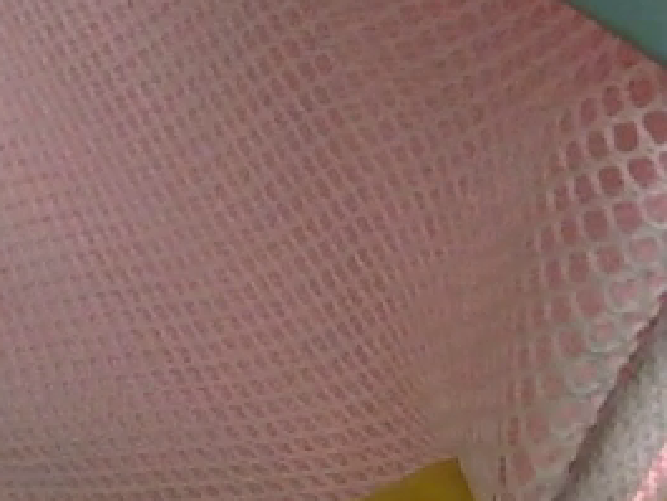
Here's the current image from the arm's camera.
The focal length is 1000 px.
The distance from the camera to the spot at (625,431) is 0.07 m.
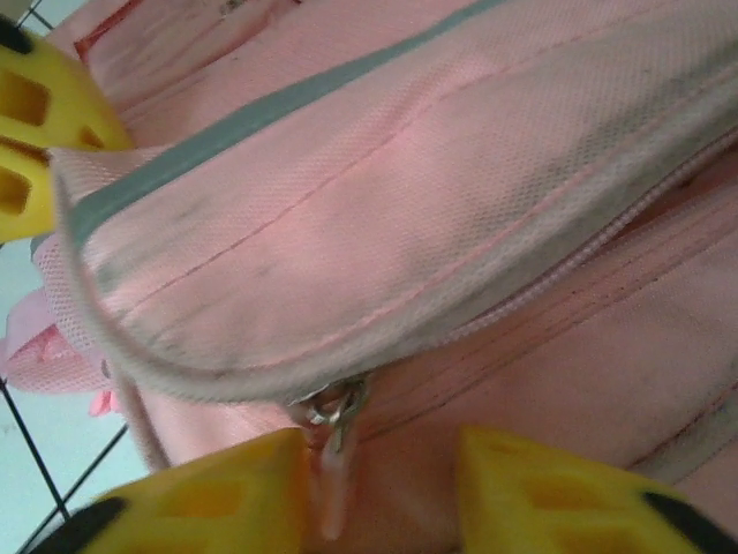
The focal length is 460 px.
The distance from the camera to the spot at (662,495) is 0.06 m.
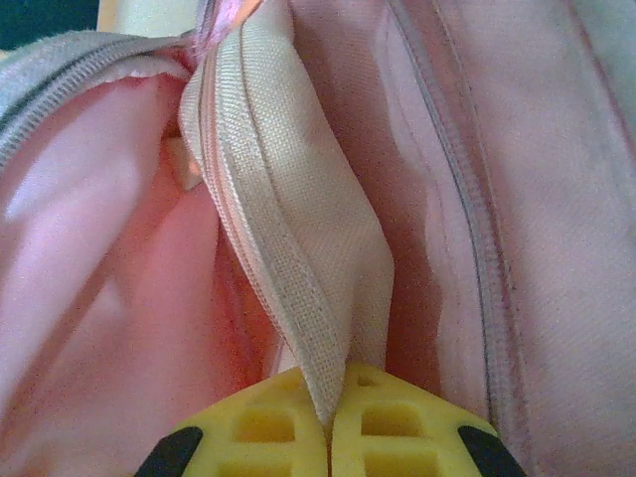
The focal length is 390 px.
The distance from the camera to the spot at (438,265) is 0.10 m.
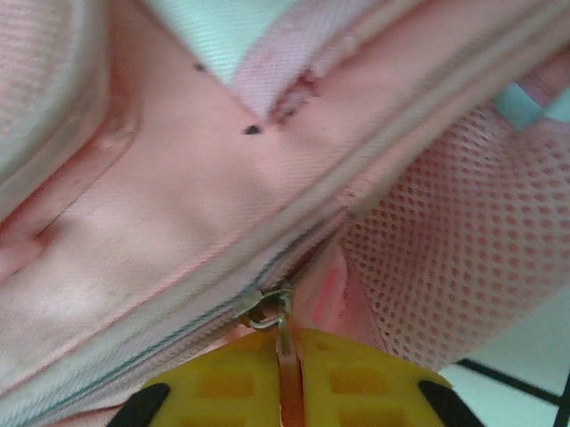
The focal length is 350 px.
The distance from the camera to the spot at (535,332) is 0.12 m.
